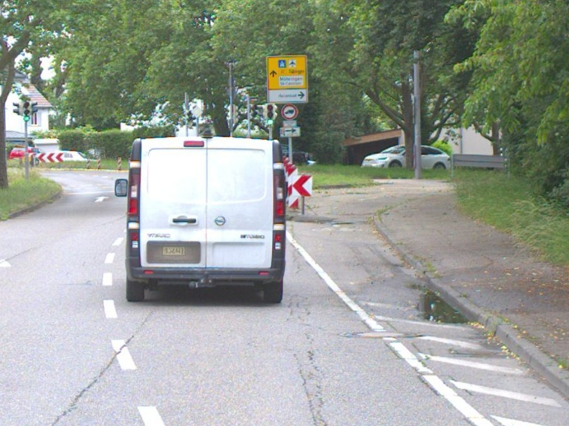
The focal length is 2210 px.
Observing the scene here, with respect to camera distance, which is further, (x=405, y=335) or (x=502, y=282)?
(x=502, y=282)

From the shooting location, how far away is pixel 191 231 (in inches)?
969

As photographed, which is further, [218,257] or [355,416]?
[218,257]

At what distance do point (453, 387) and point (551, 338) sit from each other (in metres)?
3.51

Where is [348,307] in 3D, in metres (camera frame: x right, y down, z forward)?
(0.72, 1.07, 25.20)

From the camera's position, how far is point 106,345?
65.1ft

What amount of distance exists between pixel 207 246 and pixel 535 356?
251 inches

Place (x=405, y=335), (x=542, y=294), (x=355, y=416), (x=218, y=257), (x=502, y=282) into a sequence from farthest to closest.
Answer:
(x=502, y=282) → (x=542, y=294) → (x=218, y=257) → (x=405, y=335) → (x=355, y=416)

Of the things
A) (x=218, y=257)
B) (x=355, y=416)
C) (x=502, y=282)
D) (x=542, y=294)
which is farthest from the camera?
(x=502, y=282)

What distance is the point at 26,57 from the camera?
210 ft

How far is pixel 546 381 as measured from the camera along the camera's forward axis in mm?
17205

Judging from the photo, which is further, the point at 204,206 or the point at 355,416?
the point at 204,206

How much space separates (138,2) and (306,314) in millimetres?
39360

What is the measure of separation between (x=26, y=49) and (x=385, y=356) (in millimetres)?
46249

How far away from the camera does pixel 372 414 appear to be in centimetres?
1469

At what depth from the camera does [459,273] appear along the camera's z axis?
30705 millimetres

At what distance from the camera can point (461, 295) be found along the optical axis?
91.3 feet

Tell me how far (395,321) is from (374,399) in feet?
24.2

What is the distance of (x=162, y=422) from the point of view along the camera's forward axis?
13814mm

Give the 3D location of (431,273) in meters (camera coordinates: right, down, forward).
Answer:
(2.13, 0.87, 32.24)

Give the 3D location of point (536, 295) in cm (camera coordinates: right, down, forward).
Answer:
(297, 97, 2629)

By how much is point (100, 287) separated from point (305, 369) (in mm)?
10920

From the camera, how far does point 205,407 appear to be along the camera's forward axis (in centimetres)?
1480
